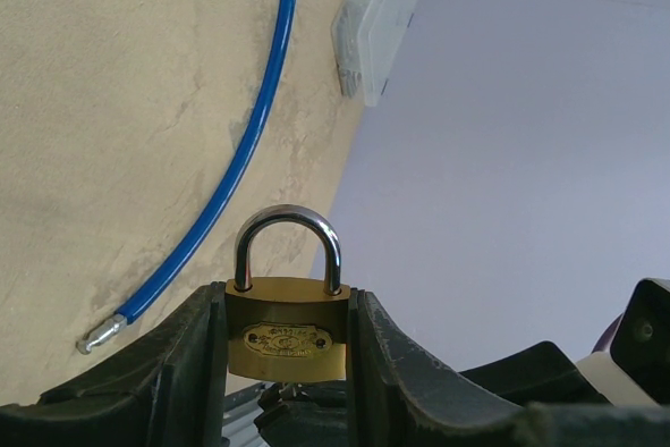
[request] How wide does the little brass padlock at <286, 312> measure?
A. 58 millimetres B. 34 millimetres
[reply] B.
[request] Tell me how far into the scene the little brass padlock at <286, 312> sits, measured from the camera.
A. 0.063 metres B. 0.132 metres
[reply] B.
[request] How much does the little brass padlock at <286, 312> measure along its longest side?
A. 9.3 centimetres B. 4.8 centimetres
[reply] B.
